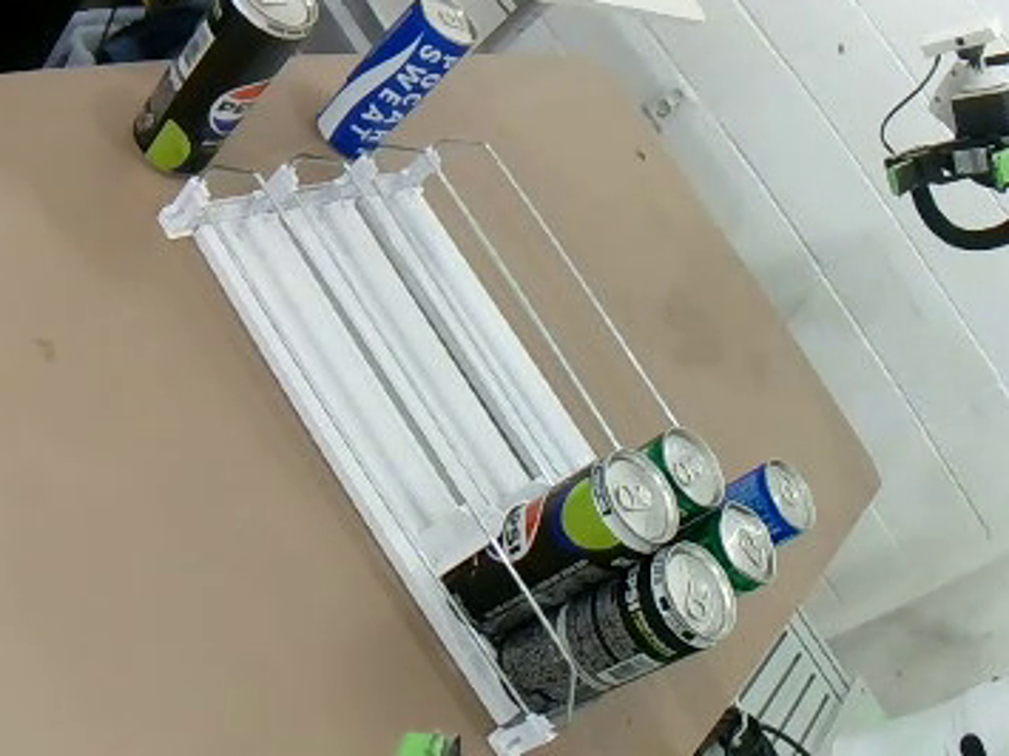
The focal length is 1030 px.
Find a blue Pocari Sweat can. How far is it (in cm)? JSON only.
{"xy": [774, 487], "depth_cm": 63.6}
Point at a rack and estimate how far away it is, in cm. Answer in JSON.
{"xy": [413, 385], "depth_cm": 64.7}
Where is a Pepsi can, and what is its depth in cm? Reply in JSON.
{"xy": [262, 15], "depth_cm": 51.2}
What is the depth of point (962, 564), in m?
2.081
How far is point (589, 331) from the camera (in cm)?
83.9
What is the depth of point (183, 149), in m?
0.574
